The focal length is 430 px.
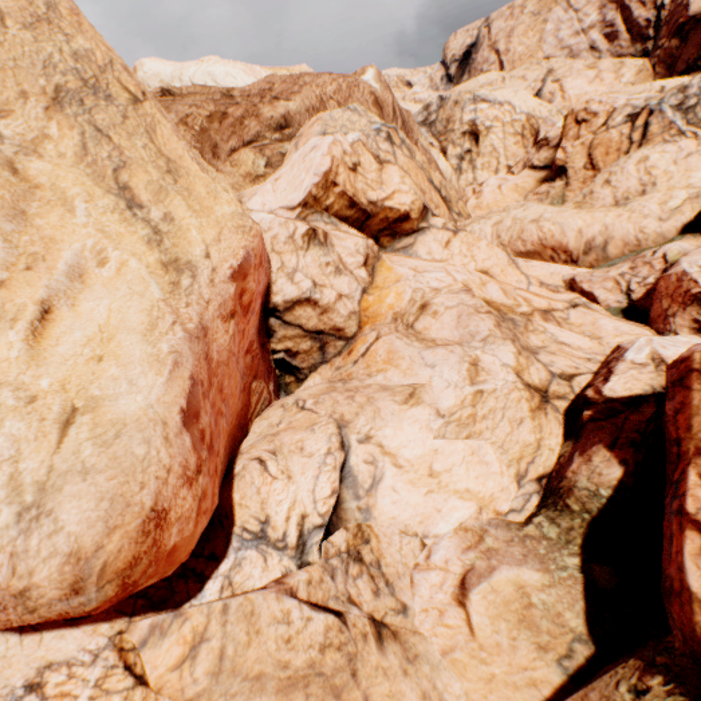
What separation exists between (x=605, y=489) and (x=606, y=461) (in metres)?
0.58

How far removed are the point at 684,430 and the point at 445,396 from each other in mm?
4308

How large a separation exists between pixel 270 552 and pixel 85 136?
8.99 metres

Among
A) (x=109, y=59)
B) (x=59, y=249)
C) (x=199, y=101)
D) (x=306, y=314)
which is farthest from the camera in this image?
(x=199, y=101)

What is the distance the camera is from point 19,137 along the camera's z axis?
24.3 ft

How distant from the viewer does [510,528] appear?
9.04 m

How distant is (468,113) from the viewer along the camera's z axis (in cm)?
4877

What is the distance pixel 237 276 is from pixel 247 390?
3.88 metres

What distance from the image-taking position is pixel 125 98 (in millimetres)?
9238

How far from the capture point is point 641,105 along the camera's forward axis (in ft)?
105

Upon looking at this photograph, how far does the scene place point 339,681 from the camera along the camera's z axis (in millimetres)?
6869

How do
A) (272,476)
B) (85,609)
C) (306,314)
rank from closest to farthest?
1. (85,609)
2. (272,476)
3. (306,314)

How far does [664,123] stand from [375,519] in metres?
33.2

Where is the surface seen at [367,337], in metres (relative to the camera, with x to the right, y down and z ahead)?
(0.49, -0.37, 12.86)

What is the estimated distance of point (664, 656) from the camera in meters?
6.16

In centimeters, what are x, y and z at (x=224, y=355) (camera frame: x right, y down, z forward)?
(-235, 11, 784)

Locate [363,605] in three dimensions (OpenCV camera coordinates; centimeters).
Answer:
(25, 494, 809)

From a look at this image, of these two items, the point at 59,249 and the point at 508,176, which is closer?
the point at 59,249

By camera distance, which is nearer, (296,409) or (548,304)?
(296,409)

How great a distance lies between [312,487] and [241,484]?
5.02 ft

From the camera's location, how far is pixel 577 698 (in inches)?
253

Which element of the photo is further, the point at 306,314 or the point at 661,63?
the point at 661,63

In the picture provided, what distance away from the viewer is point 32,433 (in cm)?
431
